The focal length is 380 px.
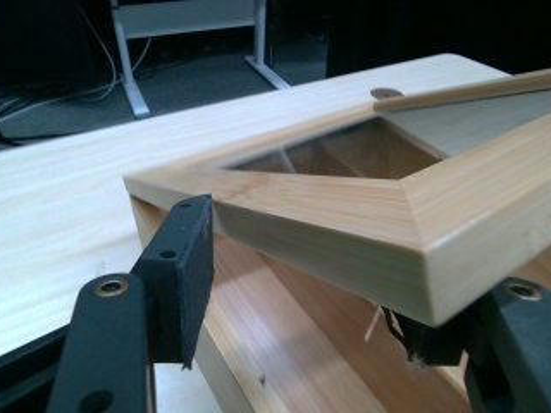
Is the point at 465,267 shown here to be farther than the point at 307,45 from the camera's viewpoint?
No

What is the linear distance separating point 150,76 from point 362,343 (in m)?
2.15

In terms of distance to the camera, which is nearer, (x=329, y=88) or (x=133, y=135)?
(x=133, y=135)

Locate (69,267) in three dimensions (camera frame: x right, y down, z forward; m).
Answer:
(-0.162, 0.048, 0.287)

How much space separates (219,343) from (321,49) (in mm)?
2632

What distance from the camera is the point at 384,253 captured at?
0.07m

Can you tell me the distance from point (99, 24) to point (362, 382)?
2099 mm

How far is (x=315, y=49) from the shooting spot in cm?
252.2

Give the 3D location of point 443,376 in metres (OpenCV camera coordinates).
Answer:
(0.079, 0.081, 0.180)

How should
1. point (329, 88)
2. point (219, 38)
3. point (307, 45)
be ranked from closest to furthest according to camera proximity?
point (329, 88) < point (219, 38) < point (307, 45)

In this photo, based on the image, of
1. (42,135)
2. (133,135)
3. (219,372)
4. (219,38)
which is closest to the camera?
(219,372)

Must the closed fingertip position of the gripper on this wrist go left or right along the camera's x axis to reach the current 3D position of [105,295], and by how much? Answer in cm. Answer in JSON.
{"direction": "left", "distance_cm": 3.6}

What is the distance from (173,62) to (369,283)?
2.42 metres

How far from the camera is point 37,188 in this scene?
1.172 feet

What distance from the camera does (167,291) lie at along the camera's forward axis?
0.243ft

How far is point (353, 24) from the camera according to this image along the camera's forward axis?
1.70 meters

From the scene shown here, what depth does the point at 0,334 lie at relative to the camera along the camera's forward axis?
24.1 cm

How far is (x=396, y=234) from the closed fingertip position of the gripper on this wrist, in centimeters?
4.8

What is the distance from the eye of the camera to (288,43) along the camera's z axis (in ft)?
8.42

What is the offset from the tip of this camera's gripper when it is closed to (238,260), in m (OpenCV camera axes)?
(-0.035, 0.036, 0.186)

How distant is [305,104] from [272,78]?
167.9 centimetres

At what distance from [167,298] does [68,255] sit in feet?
0.88

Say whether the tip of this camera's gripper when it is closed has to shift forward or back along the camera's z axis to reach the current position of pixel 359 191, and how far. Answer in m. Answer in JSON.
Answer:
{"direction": "back", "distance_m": 0.022}

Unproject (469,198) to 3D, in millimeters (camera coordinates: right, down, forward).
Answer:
(38, -2, 75)

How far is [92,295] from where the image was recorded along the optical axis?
0.220 ft

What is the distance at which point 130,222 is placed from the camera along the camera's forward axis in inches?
12.93
